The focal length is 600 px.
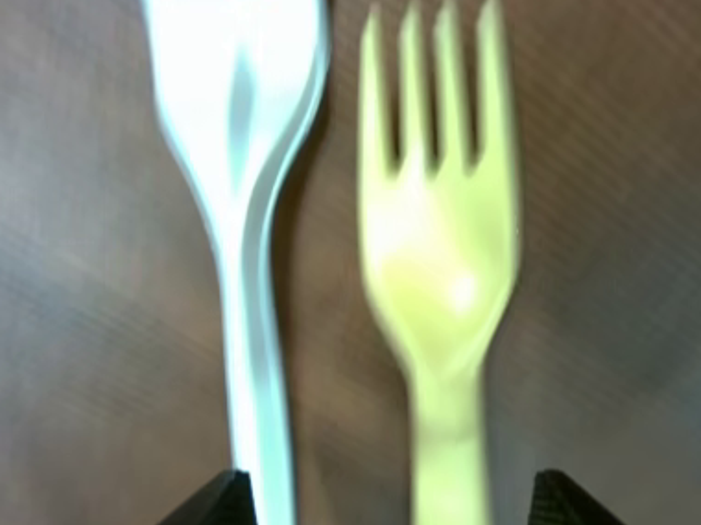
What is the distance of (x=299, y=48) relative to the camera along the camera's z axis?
3.70 inches

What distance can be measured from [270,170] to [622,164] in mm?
59

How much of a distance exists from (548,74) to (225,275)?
0.213ft

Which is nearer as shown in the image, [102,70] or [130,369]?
[102,70]

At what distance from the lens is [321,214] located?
0.105 metres

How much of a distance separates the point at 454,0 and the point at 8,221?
0.086m

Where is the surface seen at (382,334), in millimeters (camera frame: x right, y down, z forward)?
(6, 14, 113)

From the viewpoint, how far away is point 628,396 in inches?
4.44

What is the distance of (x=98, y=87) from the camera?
102mm

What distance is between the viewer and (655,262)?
0.335ft

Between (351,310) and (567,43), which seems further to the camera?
(351,310)

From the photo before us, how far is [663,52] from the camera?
0.294 feet

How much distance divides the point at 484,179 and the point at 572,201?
1.6cm

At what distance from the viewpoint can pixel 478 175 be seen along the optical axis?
9.7cm

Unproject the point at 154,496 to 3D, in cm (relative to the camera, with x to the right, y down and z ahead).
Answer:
(-4.3, 5.2, 13.4)

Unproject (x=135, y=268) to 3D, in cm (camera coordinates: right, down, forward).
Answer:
(-3.9, 0.1, 11.3)

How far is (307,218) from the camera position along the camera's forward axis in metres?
0.106

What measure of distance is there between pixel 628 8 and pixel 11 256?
11.4 cm

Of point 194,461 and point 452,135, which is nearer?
point 452,135

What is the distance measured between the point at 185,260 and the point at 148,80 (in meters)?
0.031

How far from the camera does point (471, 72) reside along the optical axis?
0.307 ft
